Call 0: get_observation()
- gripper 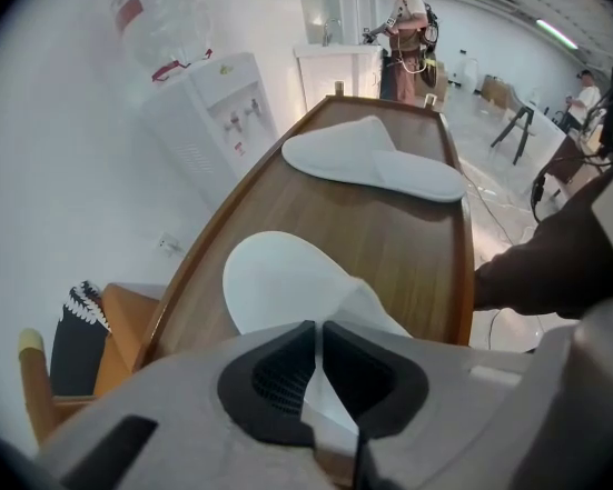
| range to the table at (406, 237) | 16.6 cm. |
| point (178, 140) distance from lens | 41.2 cm. |
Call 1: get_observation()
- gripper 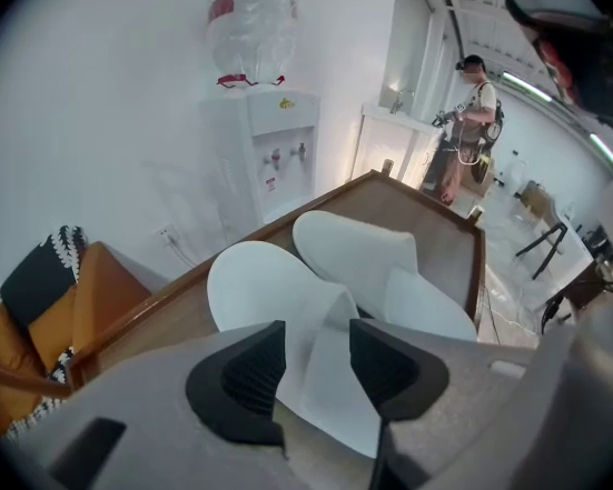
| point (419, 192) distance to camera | 31.7 cm. |
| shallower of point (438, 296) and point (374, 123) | Point (438, 296). |
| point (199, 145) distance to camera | 50.5 cm. |
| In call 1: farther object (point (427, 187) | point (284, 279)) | Point (427, 187). |
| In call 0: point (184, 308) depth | 16.1 cm. |
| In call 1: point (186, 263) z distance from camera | 74.7 cm. |
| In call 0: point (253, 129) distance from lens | 50.3 cm. |
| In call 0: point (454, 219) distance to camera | 16.0 cm. |
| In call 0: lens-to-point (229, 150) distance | 45.3 cm. |
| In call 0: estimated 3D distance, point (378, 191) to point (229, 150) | 47.2 cm. |
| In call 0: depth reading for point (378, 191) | 19.8 cm. |
